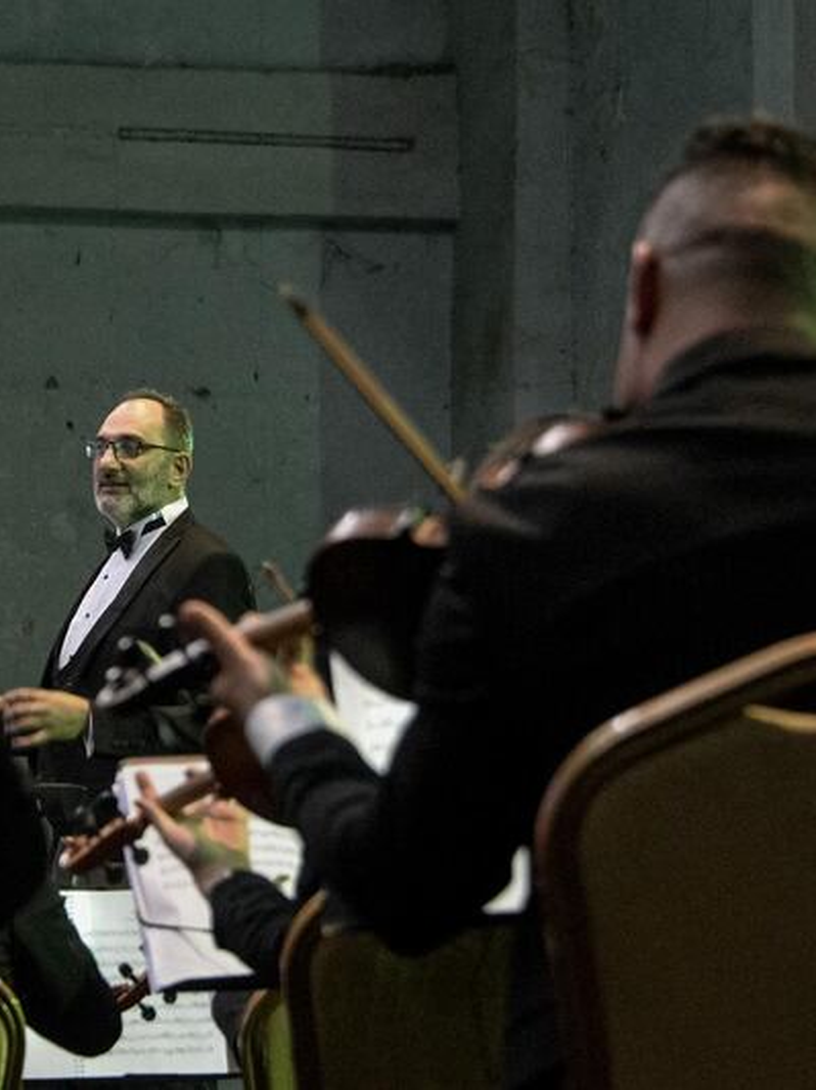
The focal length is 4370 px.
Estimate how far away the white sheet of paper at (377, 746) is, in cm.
343.3
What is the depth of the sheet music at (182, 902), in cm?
389.9
